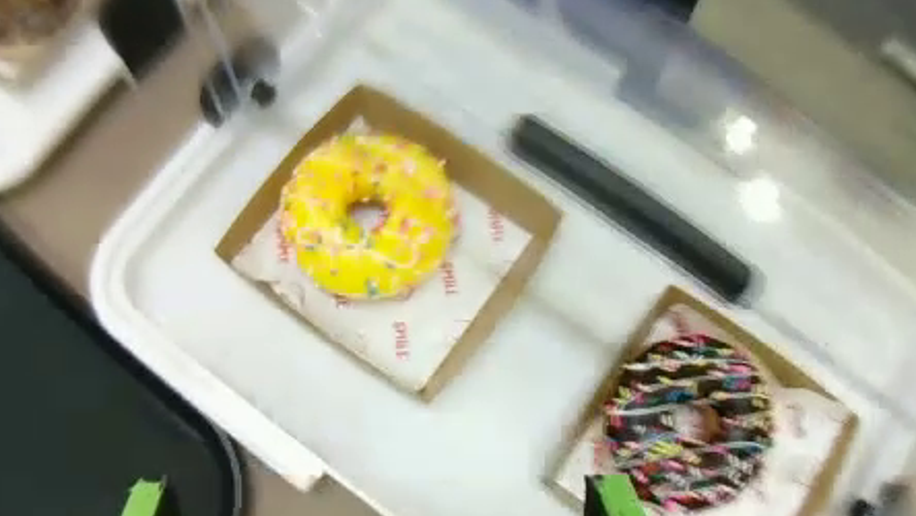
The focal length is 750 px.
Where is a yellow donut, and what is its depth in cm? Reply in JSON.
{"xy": [357, 170], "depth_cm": 39.4}
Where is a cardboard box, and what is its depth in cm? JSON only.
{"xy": [485, 180], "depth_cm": 41.4}
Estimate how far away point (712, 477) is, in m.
0.346
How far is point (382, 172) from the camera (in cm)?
39.6
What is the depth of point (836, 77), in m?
1.461
